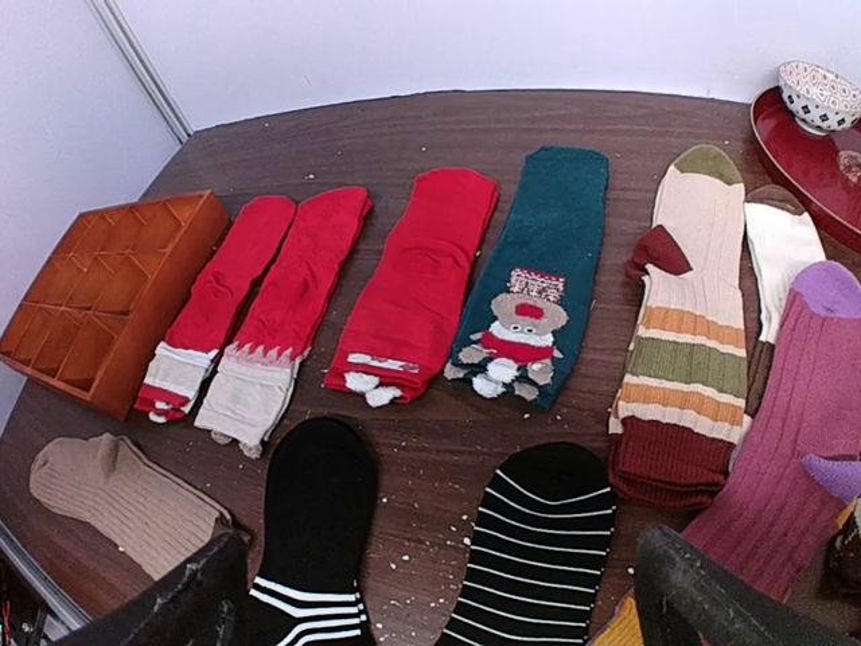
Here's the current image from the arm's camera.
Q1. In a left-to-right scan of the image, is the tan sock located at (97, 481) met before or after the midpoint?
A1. Before

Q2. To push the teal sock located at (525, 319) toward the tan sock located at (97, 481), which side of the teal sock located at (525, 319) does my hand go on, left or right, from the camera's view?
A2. Right

